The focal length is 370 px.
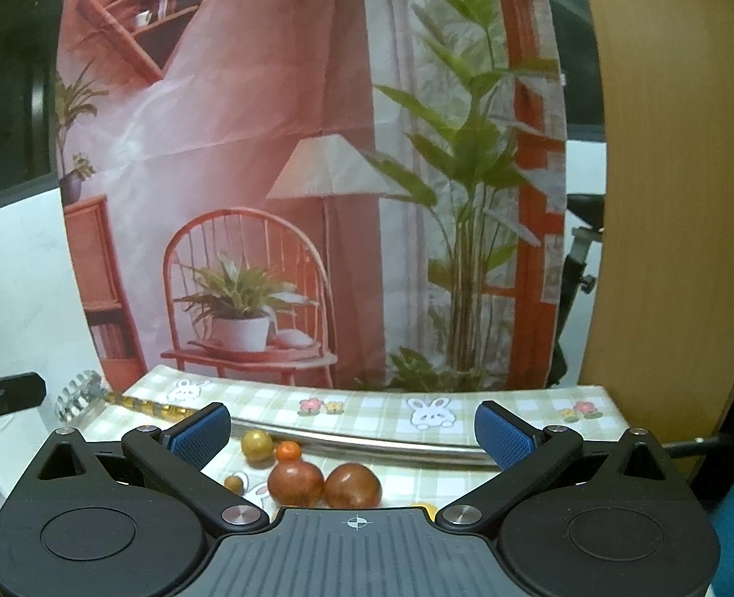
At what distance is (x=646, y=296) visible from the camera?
18.89 inches

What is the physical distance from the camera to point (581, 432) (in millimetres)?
485

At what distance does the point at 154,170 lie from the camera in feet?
2.37

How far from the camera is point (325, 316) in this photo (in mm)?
817

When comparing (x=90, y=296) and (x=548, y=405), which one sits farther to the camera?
(x=90, y=296)

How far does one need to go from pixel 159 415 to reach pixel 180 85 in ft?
2.24

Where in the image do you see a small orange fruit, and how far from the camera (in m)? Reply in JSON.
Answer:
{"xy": [288, 451], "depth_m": 0.473}

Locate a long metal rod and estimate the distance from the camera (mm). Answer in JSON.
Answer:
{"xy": [370, 443], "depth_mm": 481}

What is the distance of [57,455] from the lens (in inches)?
2.46

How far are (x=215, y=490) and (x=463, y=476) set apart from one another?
0.45 m

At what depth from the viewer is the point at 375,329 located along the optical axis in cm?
81.9

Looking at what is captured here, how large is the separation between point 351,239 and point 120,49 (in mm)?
764

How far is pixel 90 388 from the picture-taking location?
621 mm

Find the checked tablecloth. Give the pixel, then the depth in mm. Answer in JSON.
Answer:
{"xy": [370, 411], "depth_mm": 600}

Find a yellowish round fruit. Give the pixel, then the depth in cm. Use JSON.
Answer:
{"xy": [257, 443], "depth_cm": 47.1}

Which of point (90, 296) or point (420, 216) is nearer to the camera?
point (420, 216)

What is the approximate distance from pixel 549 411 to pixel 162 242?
87.0 centimetres

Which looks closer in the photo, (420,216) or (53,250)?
(420,216)

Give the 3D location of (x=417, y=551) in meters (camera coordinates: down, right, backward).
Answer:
(0.038, 0.008, -0.048)

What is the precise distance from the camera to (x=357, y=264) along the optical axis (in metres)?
0.77

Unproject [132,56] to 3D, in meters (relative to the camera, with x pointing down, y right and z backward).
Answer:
(-0.588, -0.546, -0.627)
